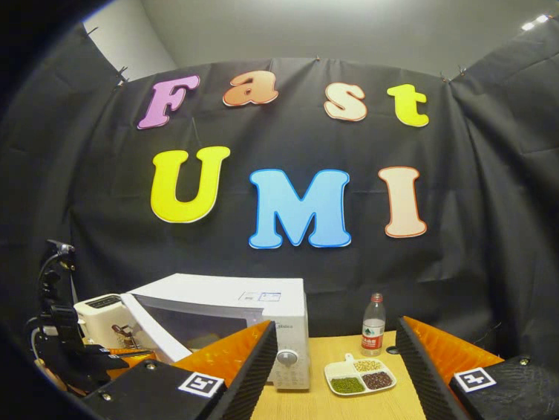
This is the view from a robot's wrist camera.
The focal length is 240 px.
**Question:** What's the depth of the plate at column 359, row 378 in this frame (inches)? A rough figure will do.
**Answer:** 15

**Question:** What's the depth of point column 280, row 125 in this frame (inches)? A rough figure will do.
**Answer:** 34

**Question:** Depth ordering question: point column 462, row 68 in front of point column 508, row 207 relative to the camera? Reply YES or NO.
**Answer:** NO

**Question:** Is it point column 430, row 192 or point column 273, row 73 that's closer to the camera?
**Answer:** point column 430, row 192

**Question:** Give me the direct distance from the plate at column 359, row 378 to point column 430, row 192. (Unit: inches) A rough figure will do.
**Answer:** 29

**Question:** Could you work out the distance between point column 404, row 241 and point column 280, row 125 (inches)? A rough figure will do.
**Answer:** 26

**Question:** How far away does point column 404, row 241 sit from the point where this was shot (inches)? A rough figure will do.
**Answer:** 28

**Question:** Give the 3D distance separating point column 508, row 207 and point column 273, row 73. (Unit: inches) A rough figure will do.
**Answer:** 45

